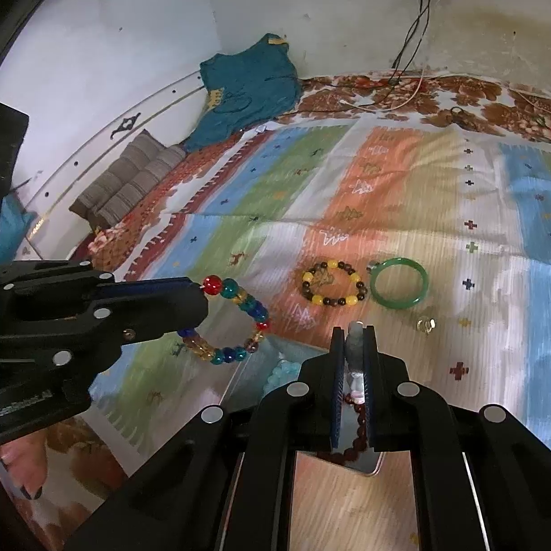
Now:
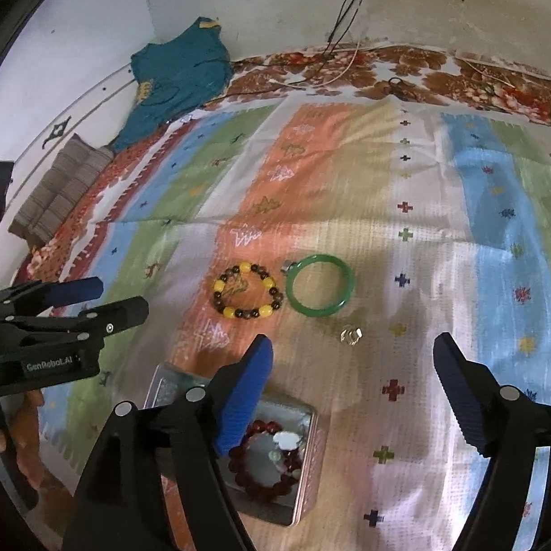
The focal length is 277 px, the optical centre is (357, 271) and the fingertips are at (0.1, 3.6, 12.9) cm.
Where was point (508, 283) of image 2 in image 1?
out of view
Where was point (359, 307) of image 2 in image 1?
[432, 304]
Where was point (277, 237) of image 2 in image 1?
[362, 241]
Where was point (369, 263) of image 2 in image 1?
[441, 268]
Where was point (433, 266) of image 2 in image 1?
[494, 274]
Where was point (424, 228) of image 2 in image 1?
[487, 243]
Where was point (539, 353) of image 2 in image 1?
out of view
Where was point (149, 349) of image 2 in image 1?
[235, 326]
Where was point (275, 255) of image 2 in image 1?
[360, 255]
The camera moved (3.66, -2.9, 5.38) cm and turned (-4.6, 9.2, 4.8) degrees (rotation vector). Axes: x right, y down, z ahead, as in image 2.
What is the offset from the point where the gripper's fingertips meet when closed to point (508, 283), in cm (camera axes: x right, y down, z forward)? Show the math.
In image 1: out of view, so can't triangulate
Estimated depth: about 27.8 cm
Right of the camera: about 16.9 cm
Down from the camera: about 1.4 cm
Offset = (right, down, depth) - fingertips = (16.9, 1.4, 27.8) - (0.1, 3.6, 12.9) = (16.8, -2.2, 14.9) cm
Would the fingertips close on that exact spot? no
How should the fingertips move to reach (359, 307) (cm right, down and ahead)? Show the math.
In image 1: (432, 304)
Lens distortion: small
Corrected for the turn = (432, 304) rotated by (4.6, -9.2, -4.8) degrees = (387, 277)
Disparity in y = 277 - 307 = -30 px
Pixels from centre = 277 - 271 = 6 px
Depth = (focal length * move down - pixels from centre * move ahead) / disparity = (277 * (-2.9) - 6 * 5.38) / (-30) = (-803.3 - 32.28) / (-30) = -835.58 / (-30) = 27.9 cm
Right of the camera = (x - centre x) * depth / focal length = (359 - 357) * 27.9 / 277 = 0.2 cm
Down from the camera = (y - centre y) * depth / focal length = (307 - 271) * 27.9 / 277 = 3.6 cm
Offset = (right, down, depth) - fingertips = (0.2, 3.6, 27.9) - (0.1, 3.6, 12.9) = (0.1, 0.0, 15.0) cm
Would the fingertips close on that exact spot? no
